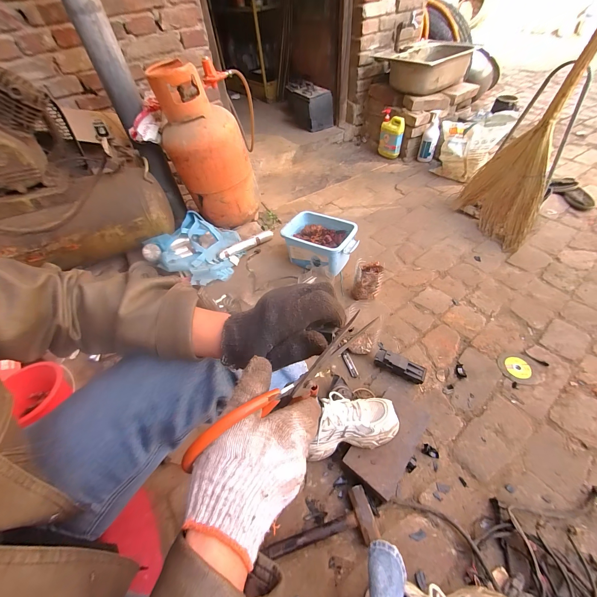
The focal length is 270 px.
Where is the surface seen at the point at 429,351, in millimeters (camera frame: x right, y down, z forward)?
(400, 162, 817)

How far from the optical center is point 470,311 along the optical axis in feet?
2.96

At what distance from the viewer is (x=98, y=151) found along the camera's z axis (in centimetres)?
109.9

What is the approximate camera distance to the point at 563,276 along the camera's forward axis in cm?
94.8

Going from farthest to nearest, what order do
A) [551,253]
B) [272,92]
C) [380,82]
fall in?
[272,92] → [380,82] → [551,253]

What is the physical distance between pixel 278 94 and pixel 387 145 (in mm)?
1259

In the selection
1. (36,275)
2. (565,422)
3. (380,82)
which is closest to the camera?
(36,275)

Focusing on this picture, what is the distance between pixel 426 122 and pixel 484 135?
0.35 meters

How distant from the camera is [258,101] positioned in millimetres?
2297

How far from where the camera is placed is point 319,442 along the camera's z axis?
60.6 centimetres

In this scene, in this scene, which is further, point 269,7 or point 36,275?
point 269,7

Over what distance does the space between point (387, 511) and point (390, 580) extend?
0.29 metres

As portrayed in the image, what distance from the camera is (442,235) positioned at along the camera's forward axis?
1.15 meters

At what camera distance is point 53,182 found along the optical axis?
0.88m

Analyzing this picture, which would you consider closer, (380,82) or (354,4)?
(354,4)

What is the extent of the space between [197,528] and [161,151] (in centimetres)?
157.5

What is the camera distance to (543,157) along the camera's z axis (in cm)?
96.4

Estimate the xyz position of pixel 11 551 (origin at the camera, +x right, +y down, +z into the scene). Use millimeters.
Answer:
(-197, 174, 184)

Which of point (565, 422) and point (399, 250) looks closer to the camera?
point (565, 422)

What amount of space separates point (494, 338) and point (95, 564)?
985 millimetres

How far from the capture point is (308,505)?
608mm

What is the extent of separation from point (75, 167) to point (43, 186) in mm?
224

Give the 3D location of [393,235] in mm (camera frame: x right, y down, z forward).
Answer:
(422, -283, 1197)
